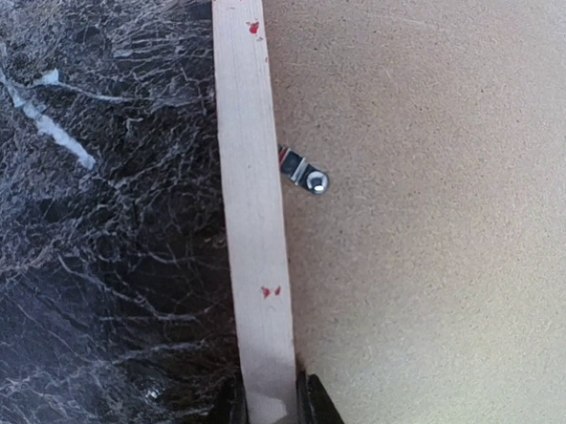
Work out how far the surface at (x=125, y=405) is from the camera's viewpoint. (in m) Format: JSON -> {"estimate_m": 0.095}
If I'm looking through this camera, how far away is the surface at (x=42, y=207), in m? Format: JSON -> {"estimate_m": 0.093}
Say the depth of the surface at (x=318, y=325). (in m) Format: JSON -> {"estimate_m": 0.102}
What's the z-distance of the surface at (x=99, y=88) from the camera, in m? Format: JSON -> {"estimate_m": 0.097}
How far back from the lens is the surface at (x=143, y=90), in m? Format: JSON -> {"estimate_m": 0.099}
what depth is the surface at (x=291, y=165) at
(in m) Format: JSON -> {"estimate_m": 0.101}
